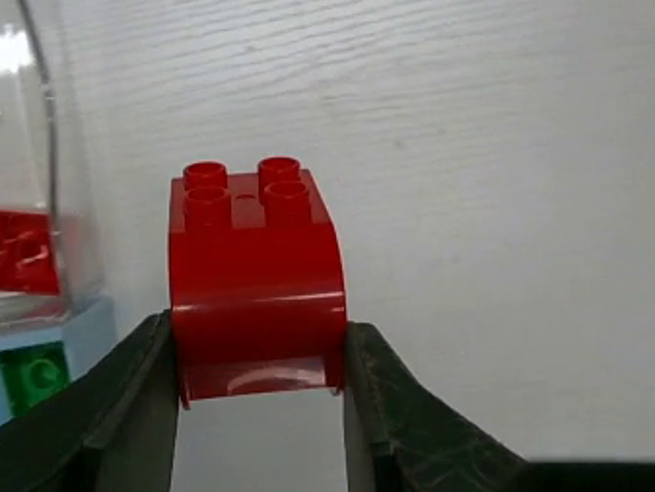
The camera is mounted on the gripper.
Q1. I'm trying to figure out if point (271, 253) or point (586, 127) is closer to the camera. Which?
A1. point (271, 253)

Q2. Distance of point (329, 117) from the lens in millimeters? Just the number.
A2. 322

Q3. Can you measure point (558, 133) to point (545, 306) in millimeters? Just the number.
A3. 74

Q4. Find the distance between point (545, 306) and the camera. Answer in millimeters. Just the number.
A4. 335

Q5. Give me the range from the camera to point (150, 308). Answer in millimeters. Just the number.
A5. 323

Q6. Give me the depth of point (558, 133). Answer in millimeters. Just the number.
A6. 329

